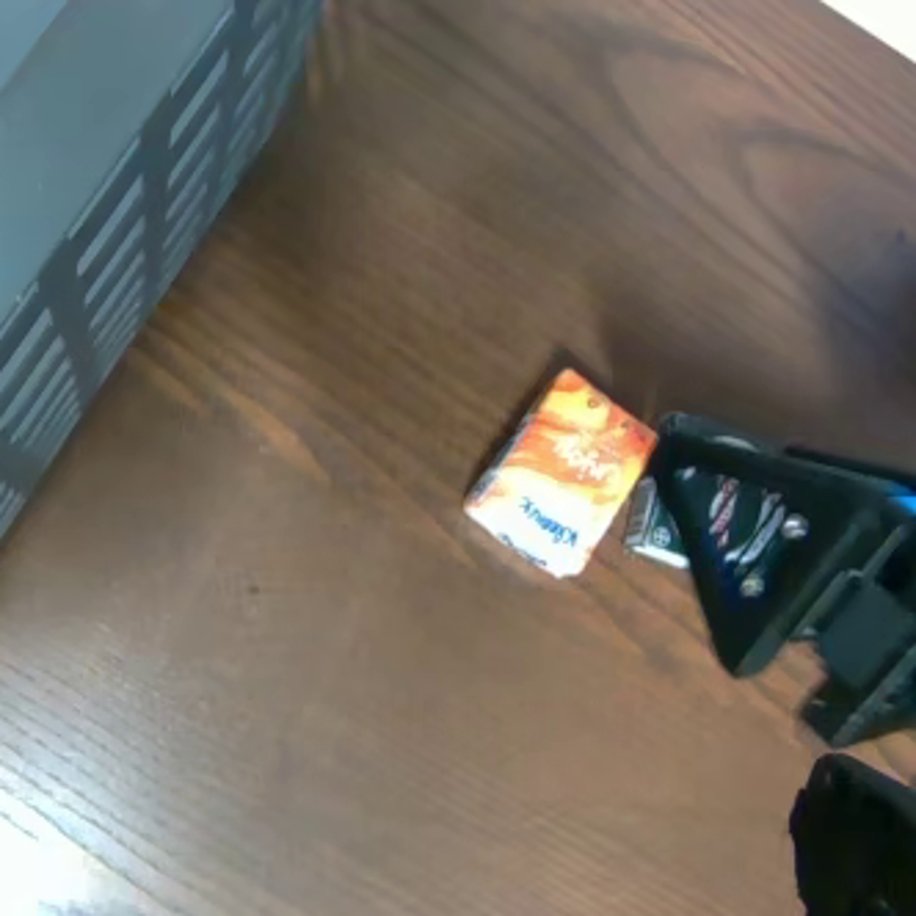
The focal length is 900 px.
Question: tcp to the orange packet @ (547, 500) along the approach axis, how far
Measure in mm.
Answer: 259 mm.

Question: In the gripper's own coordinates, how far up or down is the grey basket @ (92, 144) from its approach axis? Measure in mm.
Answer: 56 mm up.

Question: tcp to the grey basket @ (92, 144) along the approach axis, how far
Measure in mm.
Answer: 123 mm.

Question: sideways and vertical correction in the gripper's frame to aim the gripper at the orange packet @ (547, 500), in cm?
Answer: 8 cm to the right, 9 cm down.

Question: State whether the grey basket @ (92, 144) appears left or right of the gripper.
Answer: Left.

